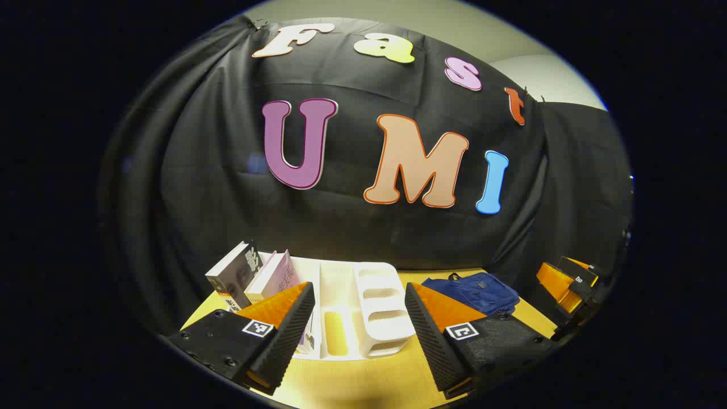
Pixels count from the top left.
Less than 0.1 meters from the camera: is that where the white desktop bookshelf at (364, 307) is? No
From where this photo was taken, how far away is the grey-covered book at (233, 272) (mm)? I'd estimate 223 millimeters.
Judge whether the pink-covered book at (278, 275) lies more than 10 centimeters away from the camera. Yes
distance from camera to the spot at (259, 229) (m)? I'd say 0.548 meters.
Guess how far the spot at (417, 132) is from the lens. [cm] It's 47.2 centimeters away.
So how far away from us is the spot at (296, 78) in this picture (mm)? About 373 millimeters from the camera.
